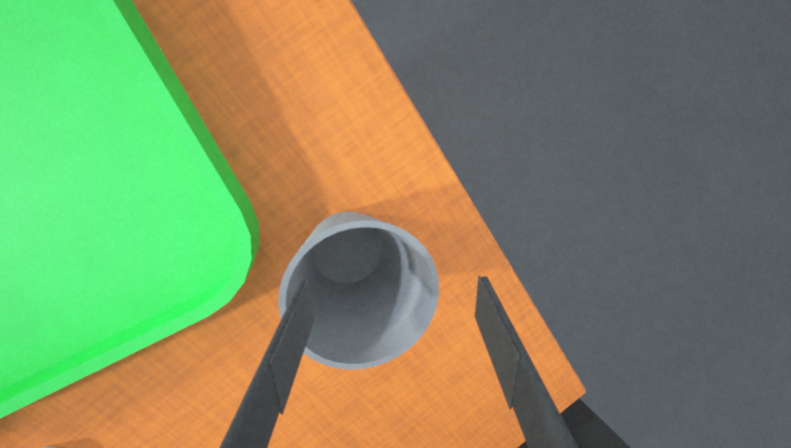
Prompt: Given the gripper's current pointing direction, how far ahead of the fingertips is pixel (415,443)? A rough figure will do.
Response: 7 cm in the pointing direction.

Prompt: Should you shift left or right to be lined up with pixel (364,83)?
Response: Should be left.

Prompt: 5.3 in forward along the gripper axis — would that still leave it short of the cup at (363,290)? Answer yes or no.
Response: No

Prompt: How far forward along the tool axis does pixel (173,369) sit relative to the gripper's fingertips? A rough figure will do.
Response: It's 5 cm.

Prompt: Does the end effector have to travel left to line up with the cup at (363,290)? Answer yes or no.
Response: Yes

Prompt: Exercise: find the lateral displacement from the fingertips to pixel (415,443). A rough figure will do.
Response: Something like 2 cm right.

